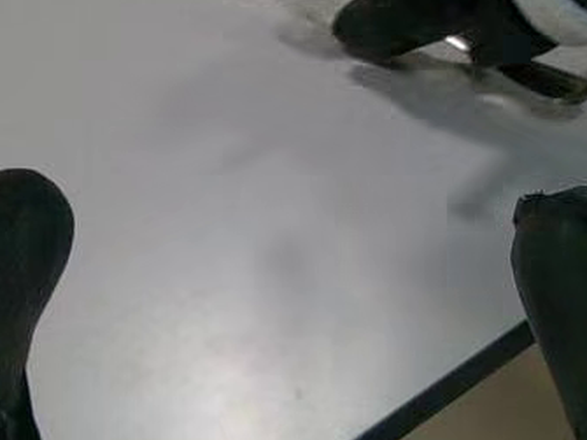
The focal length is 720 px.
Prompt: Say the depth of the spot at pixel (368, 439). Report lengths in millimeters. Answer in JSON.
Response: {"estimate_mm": 222}

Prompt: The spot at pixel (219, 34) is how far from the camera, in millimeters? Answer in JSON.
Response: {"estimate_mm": 370}

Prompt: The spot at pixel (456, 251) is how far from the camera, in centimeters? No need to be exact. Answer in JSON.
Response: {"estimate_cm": 26}

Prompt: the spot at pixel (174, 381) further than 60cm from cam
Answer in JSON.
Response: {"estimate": false}

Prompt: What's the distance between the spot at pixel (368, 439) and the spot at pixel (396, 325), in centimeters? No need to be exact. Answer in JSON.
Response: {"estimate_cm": 4}

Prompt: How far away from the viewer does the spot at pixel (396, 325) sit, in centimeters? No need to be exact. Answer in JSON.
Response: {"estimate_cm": 24}

